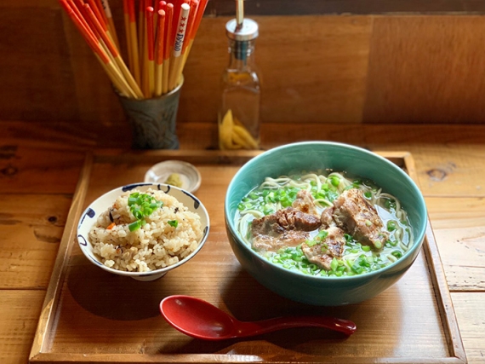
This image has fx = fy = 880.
What distance separates the blue and white patterned bowl @ (110, 201) from the camera?
=> It's 856 mm away.
please estimate depth for the point at (325, 195)
=> The point at (325, 195) sits about 850 mm away.
What is the range offset of the small white dish @ (177, 168) behind the red lacquer spoon @ (230, 326)?
=> Roughly 168 mm farther from the camera.
What's the camera's distance to the glass cruet bottle @ (240, 90)?
=> 947 mm, roughly.
The teal ceramic bowl @ (316, 162) — depth?
=> 871 mm.
Depth-wise, which is further back, the point at (249, 176) or the point at (41, 153)?
=> The farther one is the point at (41, 153).
